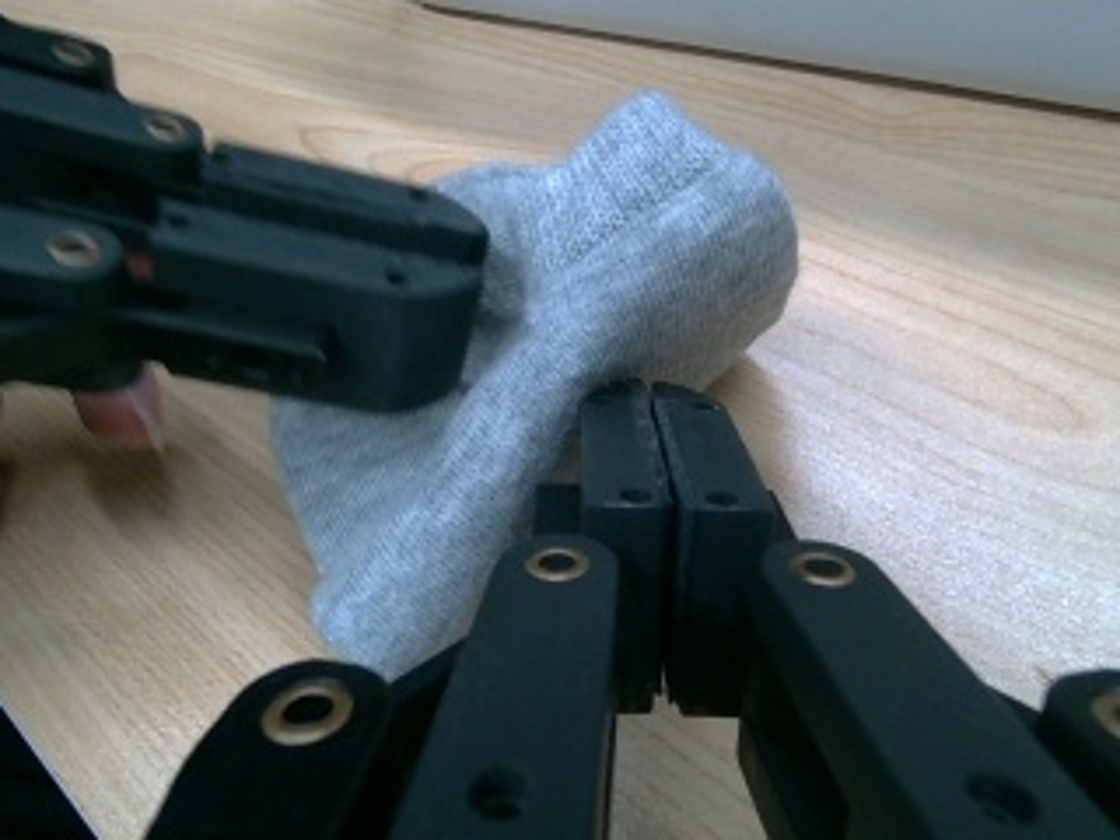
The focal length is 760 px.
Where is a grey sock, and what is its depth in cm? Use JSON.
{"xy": [642, 232], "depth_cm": 8.5}
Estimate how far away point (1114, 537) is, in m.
0.106
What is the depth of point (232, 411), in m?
0.160
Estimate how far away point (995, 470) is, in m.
0.115
